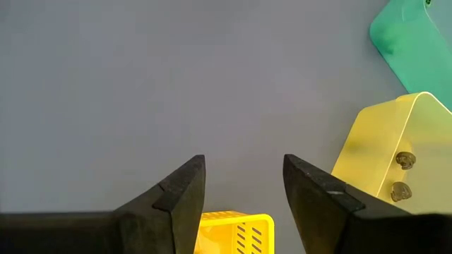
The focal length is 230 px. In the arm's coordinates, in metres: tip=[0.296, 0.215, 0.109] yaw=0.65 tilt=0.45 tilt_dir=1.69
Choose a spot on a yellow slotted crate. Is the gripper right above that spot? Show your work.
Yellow slotted crate: pixel (234, 232)
Spot straight below the gripper: (207, 148)
Offset right in the picture ≈ 0.025 m
Offset up in the picture ≈ -0.082 m
Picture right, in the arm's axes = (cos(yaw), sin(yaw)) = (cos(0.65), sin(0.65)) = (0.796, 0.605)
Picture up, in the arm's axes = (-sin(yaw), cos(yaw)) = (-0.605, 0.796)
Move = offset right · picture right + offset up · picture up = 0.025 · (0.796, 0.605) + (-0.082) · (-0.605, 0.796) = (0.070, -0.050) m
Goal = tip + move = (0.296, 0.215) + (0.070, -0.050) = (0.366, 0.165) m
Distance to move = √(0.070² + (-0.050)²) = 0.086 m
Lined up (within 0.02 m)? 0.086 ≥ 0.02, so no
